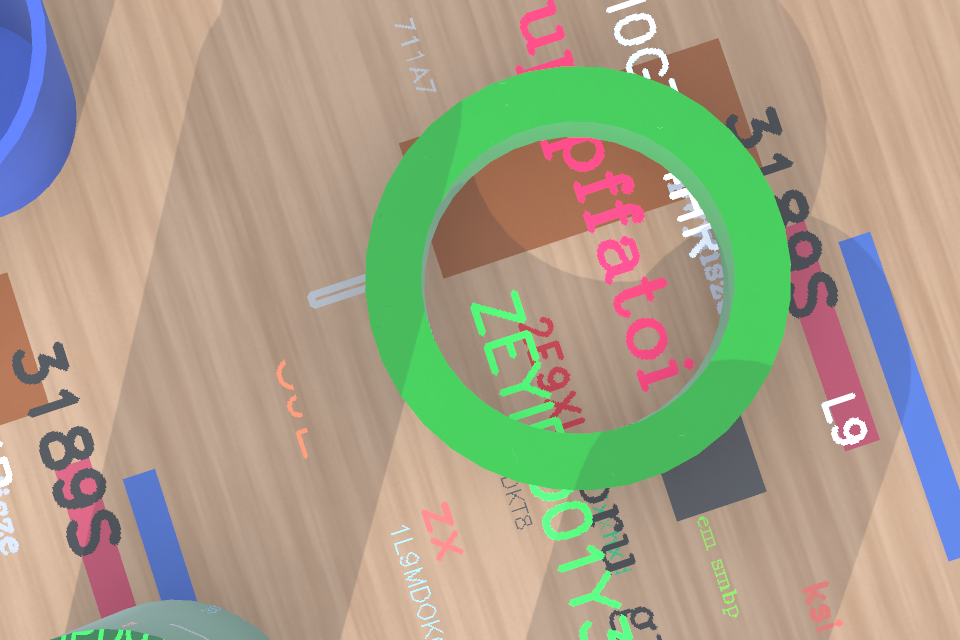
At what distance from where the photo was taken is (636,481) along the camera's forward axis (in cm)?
49.5

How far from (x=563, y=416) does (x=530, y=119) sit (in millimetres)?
76

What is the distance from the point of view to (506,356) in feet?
1.712

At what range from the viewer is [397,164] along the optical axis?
0.525 m

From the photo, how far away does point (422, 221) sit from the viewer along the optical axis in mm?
500

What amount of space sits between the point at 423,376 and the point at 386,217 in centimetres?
4.0

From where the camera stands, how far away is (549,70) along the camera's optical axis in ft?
1.648

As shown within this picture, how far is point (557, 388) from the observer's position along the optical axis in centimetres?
52.1

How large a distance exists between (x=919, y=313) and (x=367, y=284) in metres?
0.141

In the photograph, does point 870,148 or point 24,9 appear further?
point 870,148

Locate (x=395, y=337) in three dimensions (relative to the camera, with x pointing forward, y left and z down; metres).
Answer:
(0.498, 0.020, 0.004)

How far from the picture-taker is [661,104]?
502mm

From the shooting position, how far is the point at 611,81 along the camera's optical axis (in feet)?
1.648

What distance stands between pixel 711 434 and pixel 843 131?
0.089m

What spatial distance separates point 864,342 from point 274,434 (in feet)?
0.496

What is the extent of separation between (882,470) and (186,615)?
0.177 metres

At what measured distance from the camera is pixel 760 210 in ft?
1.640

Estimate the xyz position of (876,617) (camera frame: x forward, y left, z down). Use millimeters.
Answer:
(517, -99, 75)

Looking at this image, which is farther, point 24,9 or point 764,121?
point 764,121

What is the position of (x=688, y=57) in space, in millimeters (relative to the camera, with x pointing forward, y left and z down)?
(527, -53, -67)
